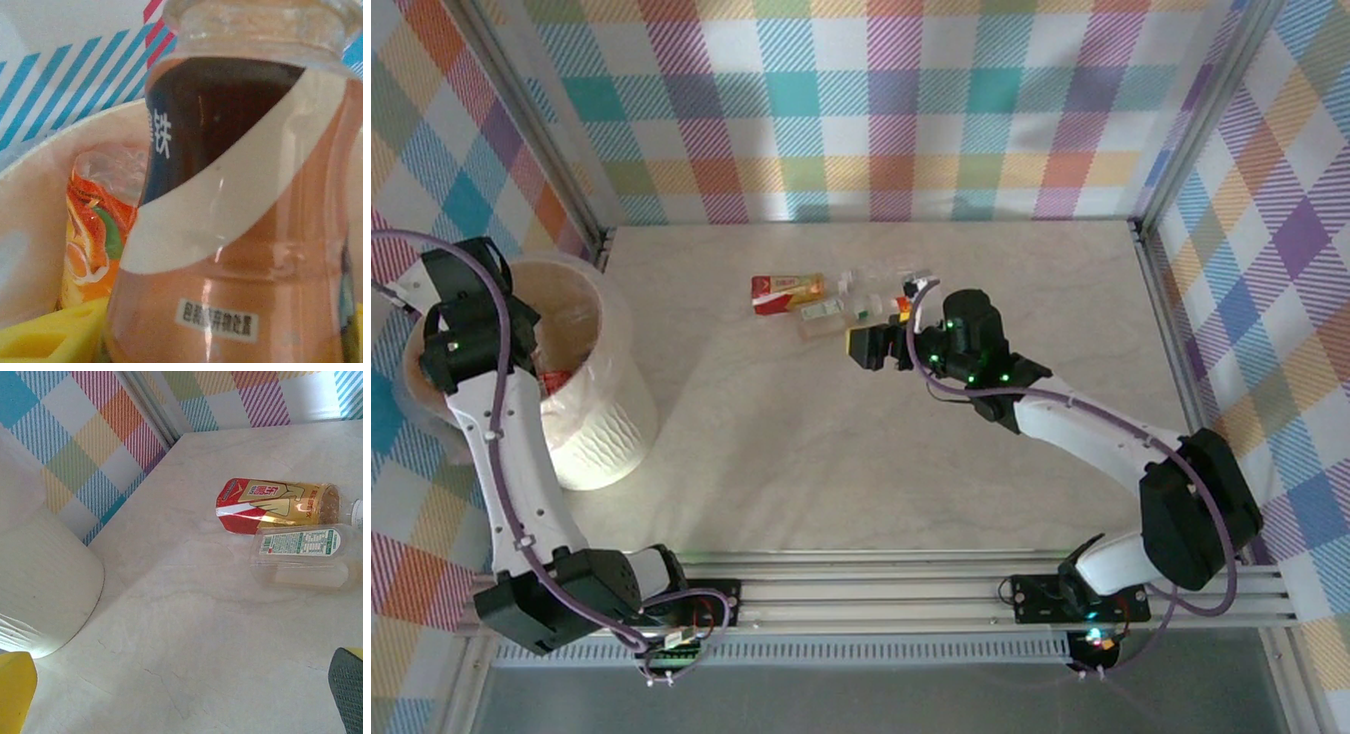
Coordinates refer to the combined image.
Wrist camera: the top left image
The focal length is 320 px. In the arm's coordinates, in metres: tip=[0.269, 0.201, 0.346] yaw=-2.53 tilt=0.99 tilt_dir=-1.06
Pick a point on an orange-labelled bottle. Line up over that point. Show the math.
Orange-labelled bottle: at (99, 224)
Spot straight below the gripper: (213, 312)
Gap right in the image: about -0.048 m
Gap up in the image: about 0.047 m
Image right, in the arm's axes = (cos(yaw), sin(yaw)) = (cos(-2.53), sin(-2.53)) = (-0.819, -0.574)
Image up, in the arm's axes = (-sin(yaw), cos(yaw)) = (0.574, -0.819)
Move = gap right * image right + gap up * image up = -0.048 * (-0.819, -0.574) + 0.047 * (0.574, -0.819) = (0.066, -0.011) m
Goal = tip + move = (0.269, 0.201) + (0.066, -0.011) = (0.335, 0.190) m
Length of the move = sqrt(0.066^2 + (-0.011)^2) = 0.067 m
Already lined up (within 0.02 m)? 0.067 >= 0.02, so no
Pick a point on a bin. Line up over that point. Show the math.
Bin: at (7, 240)
Spot straight below the gripper: (213, 312)
Gap right in the image: about -0.088 m
Gap up in the image: about 0.037 m
Image right, in the arm's axes = (cos(yaw), sin(yaw)) = (cos(-2.53), sin(-2.53)) = (-0.819, -0.574)
Image up, in the arm's axes = (-sin(yaw), cos(yaw)) = (0.574, -0.819)
Move = gap right * image right + gap up * image up = -0.088 * (-0.819, -0.574) + 0.037 * (0.574, -0.819) = (0.093, 0.020) m
Goal = tip + move = (0.269, 0.201) + (0.093, 0.020) = (0.362, 0.221) m
Length of the move = sqrt(0.093^2 + 0.020^2) = 0.095 m
Already lined up (within 0.02 m)? 0.095 >= 0.02, so no
